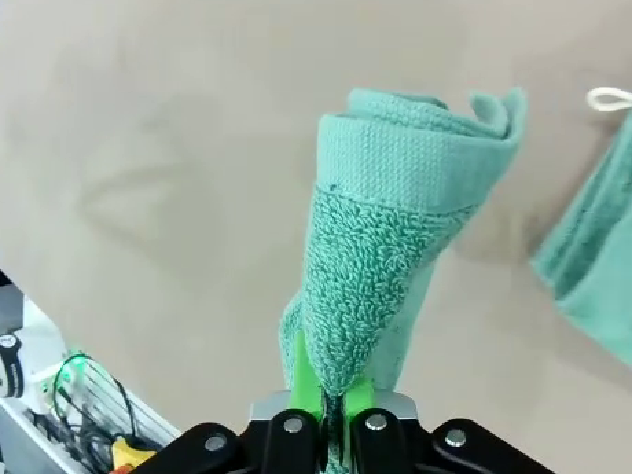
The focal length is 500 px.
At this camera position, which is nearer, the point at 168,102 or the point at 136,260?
the point at 168,102

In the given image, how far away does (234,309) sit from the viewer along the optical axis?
1.606 feet

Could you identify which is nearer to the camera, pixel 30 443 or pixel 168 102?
pixel 168 102

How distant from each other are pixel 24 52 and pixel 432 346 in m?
0.717

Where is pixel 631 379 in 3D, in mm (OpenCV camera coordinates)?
(242, 110, 318)

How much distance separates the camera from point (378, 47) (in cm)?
38.5

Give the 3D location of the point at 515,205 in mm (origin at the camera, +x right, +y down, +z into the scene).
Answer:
(149, -23, 350)

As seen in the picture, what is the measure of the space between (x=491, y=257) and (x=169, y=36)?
39.5 cm

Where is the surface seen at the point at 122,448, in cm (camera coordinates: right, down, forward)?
(-33.1, 36.4, 76.0)

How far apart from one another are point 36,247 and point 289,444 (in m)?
0.712

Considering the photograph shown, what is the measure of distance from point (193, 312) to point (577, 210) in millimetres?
388

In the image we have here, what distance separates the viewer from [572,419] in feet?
1.126

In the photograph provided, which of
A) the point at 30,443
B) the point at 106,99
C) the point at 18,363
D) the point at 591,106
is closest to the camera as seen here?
the point at 591,106

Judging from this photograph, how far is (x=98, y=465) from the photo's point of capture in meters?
0.877

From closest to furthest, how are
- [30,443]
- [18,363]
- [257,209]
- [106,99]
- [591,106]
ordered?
[591,106] < [257,209] < [106,99] < [18,363] < [30,443]

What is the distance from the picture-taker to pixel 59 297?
65.3 cm

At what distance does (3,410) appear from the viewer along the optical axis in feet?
3.262

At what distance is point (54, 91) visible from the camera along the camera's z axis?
2.008 feet

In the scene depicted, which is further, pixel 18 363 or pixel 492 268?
pixel 18 363

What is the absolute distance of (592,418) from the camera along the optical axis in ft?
1.097

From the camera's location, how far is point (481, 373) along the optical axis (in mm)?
377

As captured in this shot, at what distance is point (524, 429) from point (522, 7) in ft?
1.092
